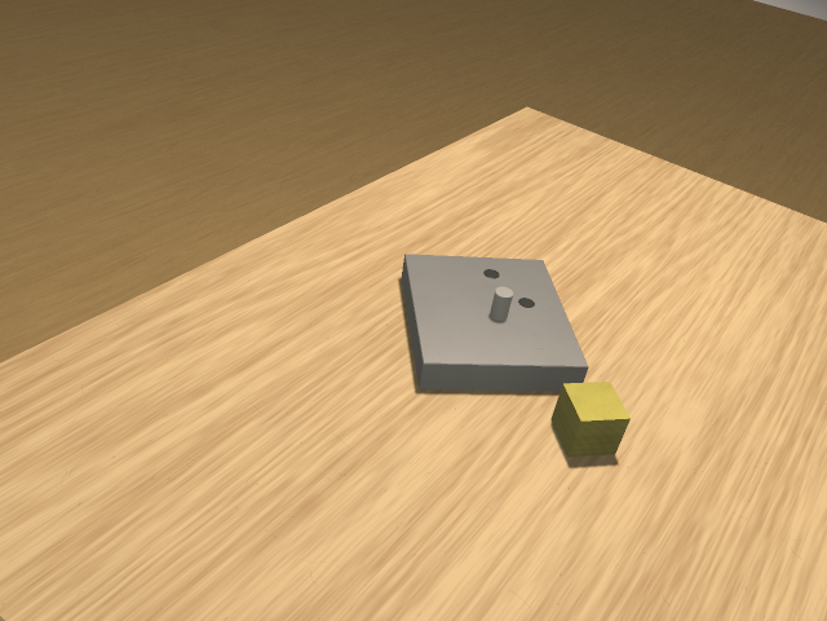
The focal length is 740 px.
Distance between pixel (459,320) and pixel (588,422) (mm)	114
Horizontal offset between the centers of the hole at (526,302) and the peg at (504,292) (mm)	27
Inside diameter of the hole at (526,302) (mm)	12
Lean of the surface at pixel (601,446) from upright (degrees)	0
